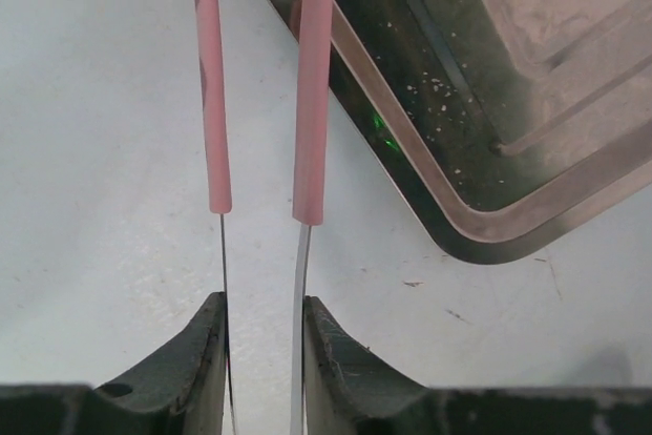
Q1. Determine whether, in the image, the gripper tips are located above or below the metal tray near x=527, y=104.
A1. Below.

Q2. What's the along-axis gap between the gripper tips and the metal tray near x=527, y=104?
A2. 8.2 cm.

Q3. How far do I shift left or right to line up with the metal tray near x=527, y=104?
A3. 10.6 cm right.

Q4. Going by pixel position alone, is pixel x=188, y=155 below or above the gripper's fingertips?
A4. Above.

